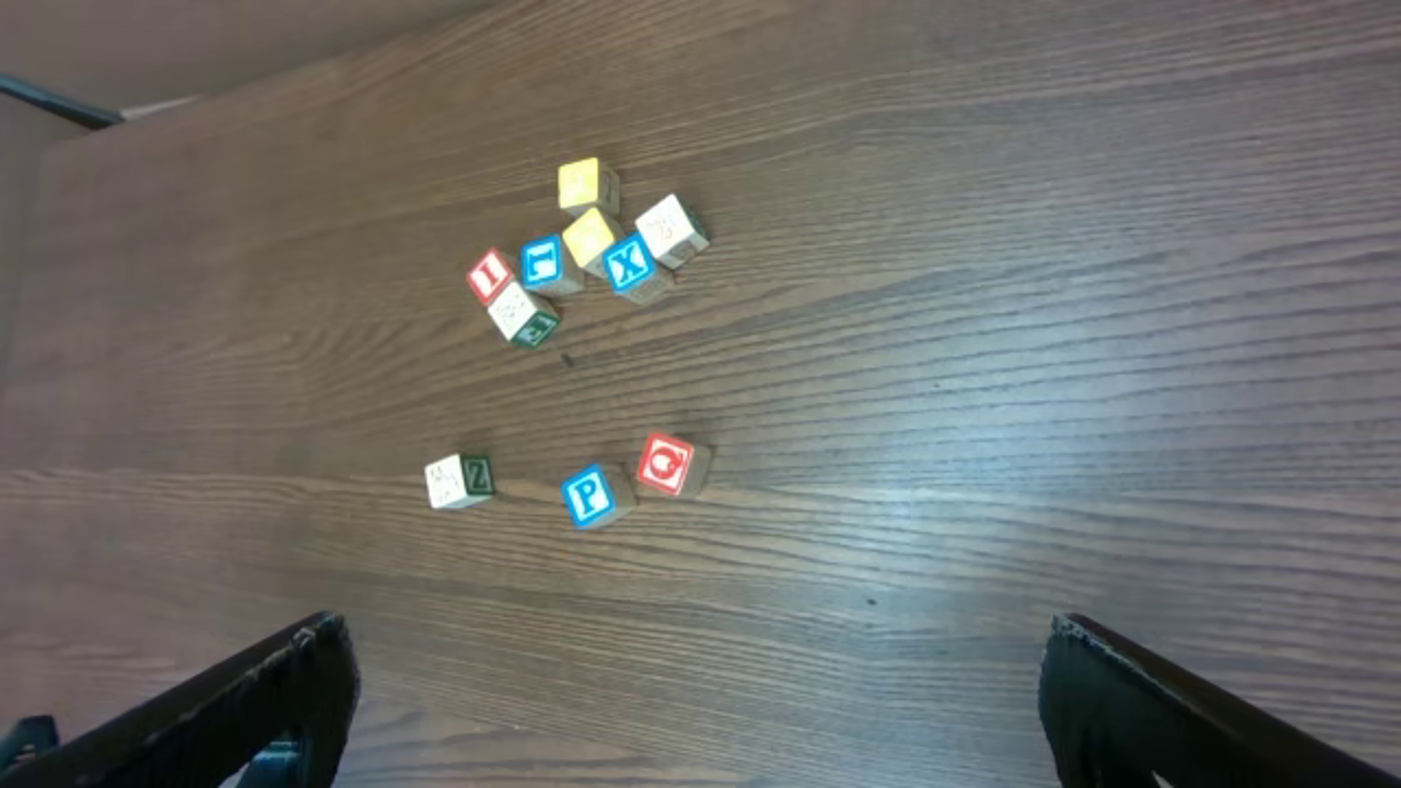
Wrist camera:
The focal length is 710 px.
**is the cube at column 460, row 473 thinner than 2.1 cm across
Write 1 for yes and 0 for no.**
0

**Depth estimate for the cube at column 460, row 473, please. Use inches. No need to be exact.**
approximately 19 in

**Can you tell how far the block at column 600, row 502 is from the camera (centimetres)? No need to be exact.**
approximately 42 cm

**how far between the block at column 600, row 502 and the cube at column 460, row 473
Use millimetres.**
approximately 111 mm

